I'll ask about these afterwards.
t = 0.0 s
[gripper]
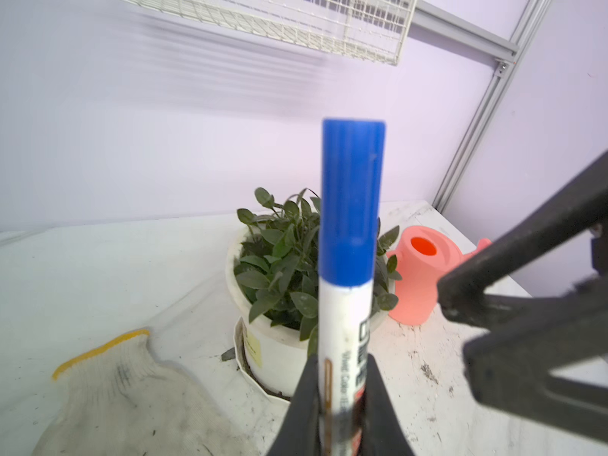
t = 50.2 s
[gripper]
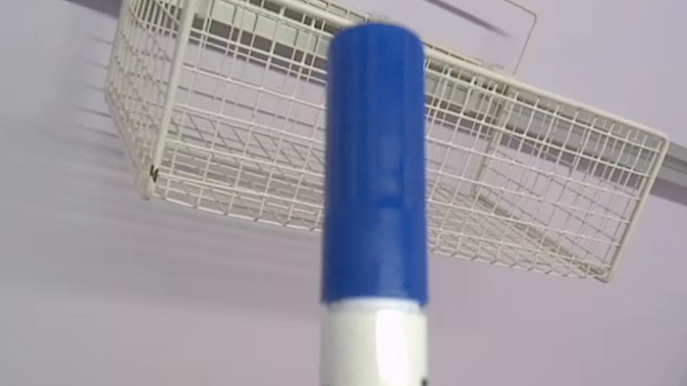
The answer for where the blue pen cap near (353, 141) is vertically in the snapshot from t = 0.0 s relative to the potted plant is up.
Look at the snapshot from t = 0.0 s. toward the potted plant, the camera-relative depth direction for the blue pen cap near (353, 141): farther
